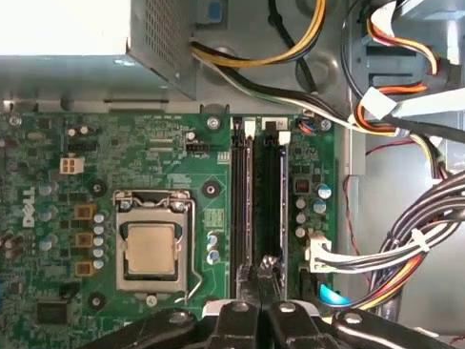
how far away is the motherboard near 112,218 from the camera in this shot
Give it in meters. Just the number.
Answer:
0.248
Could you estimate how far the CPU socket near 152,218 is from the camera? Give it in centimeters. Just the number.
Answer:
24.4
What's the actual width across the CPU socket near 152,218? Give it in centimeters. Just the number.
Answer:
4.7
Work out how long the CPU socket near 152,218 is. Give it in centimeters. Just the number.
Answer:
6.6
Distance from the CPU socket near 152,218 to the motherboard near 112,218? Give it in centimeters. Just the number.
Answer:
2.8
